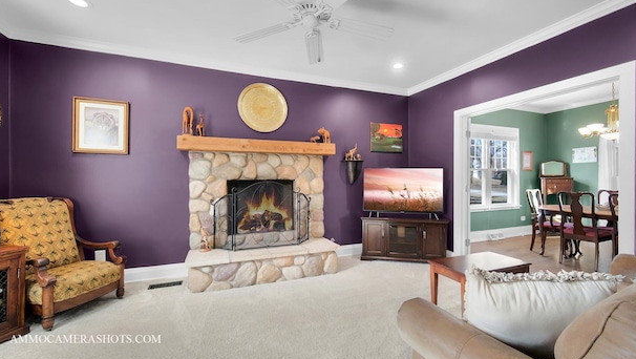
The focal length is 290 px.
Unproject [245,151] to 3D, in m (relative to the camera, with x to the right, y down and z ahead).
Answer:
(-0.92, -0.35, 3.69)

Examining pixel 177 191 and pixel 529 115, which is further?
pixel 529 115

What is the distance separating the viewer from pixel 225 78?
12.5 feet

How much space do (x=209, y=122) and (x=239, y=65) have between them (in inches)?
33.3

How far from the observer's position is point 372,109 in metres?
4.71

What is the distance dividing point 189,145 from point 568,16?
4.01 metres

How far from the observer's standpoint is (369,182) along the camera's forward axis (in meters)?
4.33

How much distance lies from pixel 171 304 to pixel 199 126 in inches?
79.2

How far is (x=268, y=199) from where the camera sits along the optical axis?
157 inches

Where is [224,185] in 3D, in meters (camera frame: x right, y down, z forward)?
(-1.21, 0.08, 3.74)

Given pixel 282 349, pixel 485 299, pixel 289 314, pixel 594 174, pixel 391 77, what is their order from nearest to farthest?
pixel 485 299 → pixel 282 349 → pixel 289 314 → pixel 391 77 → pixel 594 174

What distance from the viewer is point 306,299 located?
288 centimetres

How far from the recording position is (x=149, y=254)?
347cm

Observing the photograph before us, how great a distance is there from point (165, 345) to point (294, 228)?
2.22 m

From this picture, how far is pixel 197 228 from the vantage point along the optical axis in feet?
11.9

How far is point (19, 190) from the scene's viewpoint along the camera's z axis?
302 centimetres

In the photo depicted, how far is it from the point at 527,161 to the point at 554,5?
467 cm

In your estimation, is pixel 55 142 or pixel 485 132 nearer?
pixel 55 142

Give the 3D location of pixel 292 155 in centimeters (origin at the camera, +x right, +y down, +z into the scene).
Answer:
(-37, -33, 413)

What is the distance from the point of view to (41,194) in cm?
309

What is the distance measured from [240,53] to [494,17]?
8.73 feet

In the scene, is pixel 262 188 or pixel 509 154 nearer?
pixel 262 188

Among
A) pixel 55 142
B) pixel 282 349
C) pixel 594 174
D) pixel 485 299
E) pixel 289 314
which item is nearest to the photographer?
pixel 485 299
